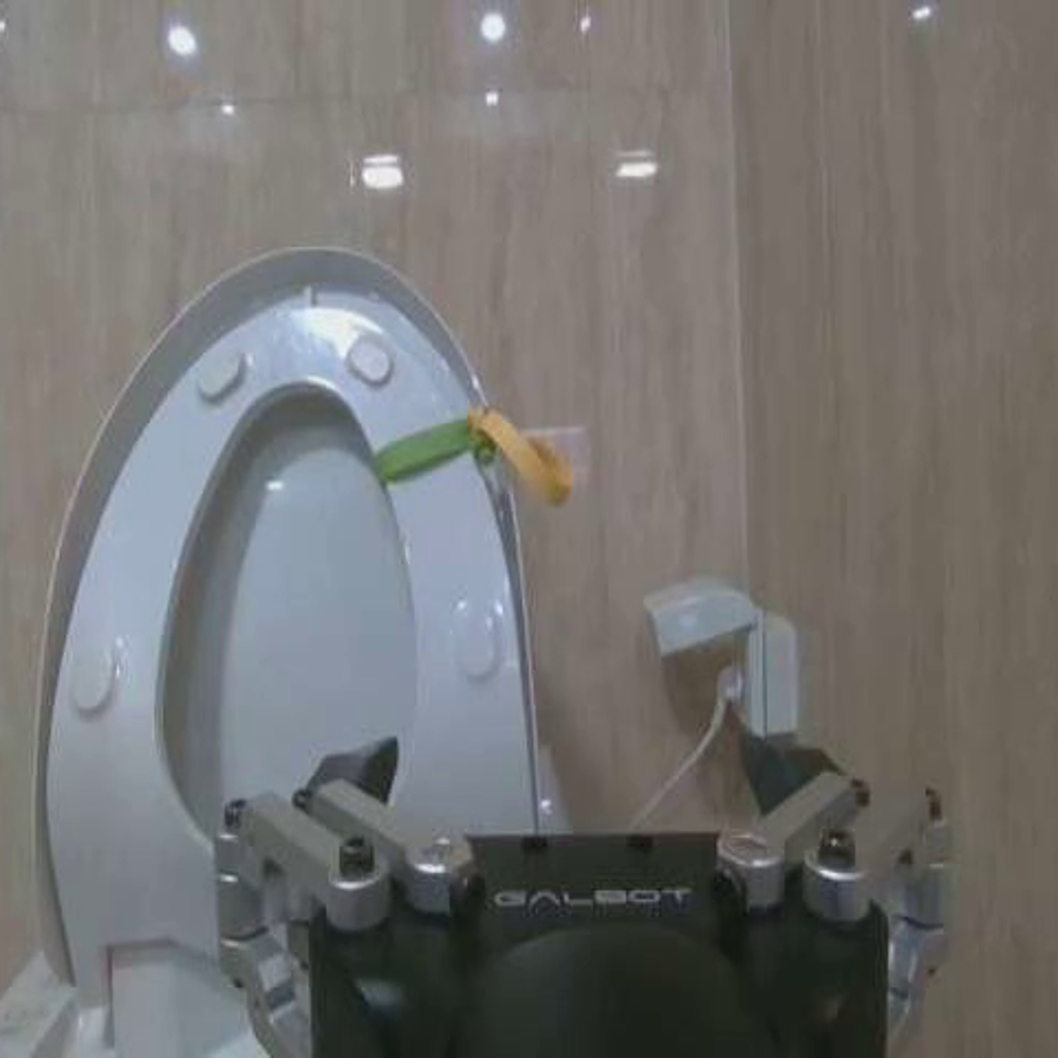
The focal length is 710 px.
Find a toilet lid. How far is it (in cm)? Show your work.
Pixel: (309, 358)
Endpoints: (44, 628), (521, 593)
Span in pixels = √((521 - 44)² + (628 - 593)²) = 478 px
True span ≈ 38.4 cm
Distance from the camera = focal length · true span / span in pixels = 710 · 38.4 / 478 = 57.0 cm
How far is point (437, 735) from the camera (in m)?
0.54
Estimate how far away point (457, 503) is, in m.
0.59
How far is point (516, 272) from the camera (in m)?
0.91
